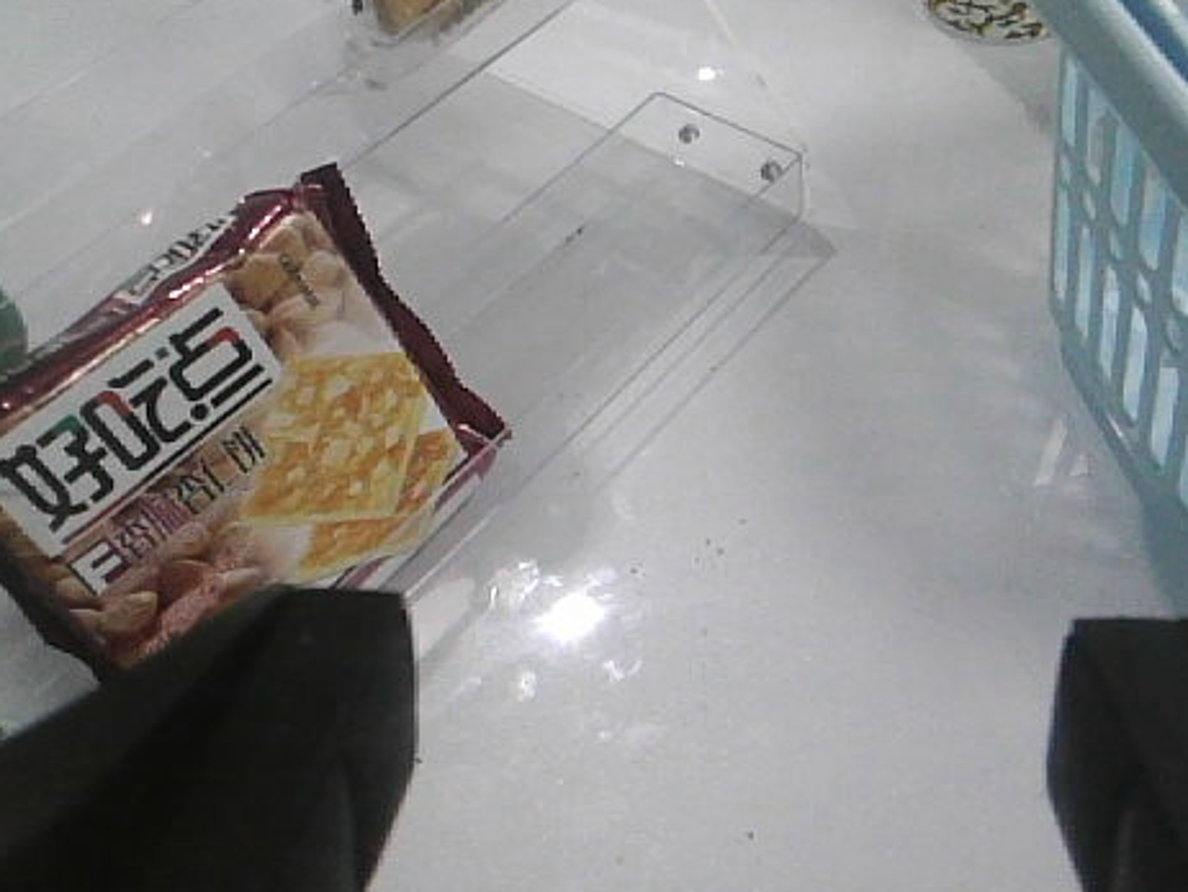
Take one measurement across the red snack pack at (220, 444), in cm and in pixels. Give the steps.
Physical size ~ 13.7 cm
Edges: (7, 586), (412, 317)
Size in the image = sqrt((412 - 7)**2 + (586 - 317)**2) = 486 px
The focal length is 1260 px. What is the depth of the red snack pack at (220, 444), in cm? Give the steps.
Distance = focal length * physical size / size in the image = 1260 * 13.7 / 486 = 35.5 cm
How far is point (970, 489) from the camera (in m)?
0.443
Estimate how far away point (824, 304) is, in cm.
50.5
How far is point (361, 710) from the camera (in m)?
0.097
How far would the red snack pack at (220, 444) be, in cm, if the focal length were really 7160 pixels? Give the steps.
Distance = focal length * physical size / size in the image = 7160 * 13.7 / 486 = 201.8 cm
